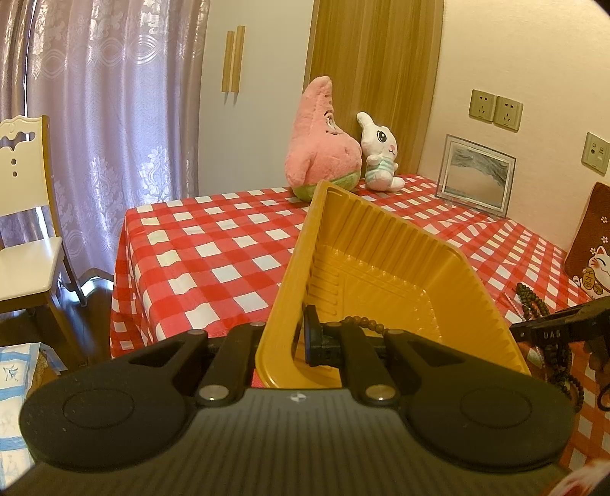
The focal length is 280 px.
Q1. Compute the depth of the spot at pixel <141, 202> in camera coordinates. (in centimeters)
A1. 122.0

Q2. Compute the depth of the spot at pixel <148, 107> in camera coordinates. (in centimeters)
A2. 102.5

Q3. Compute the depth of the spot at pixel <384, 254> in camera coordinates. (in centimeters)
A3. 33.3

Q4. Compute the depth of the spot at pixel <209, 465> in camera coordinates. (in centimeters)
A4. 3.7

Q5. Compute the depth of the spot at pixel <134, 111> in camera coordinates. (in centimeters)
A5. 101.1

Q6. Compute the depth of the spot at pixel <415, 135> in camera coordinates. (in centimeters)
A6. 80.0

